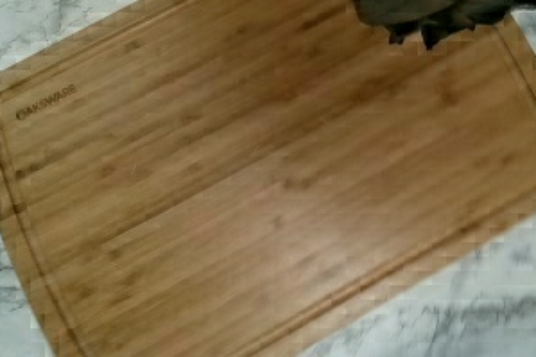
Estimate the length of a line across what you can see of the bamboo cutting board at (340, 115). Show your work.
Real span ≈ 42.5 cm
Endpoints: (21, 275), (516, 27)
Span in pixels = sqrt((516 - 21)^2 + (275 - 27)^2) = 554 px
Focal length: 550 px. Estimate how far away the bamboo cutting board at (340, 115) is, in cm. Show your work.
Depth = focal length * real span / span in pixels = 550 * 42.5 / 554 = 42.2 cm
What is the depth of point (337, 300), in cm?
40.8
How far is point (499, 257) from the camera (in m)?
0.426
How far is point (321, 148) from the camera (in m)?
0.425
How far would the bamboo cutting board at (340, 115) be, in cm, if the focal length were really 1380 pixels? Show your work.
Depth = focal length * real span / span in pixels = 1380 * 42.5 / 554 = 105.9 cm
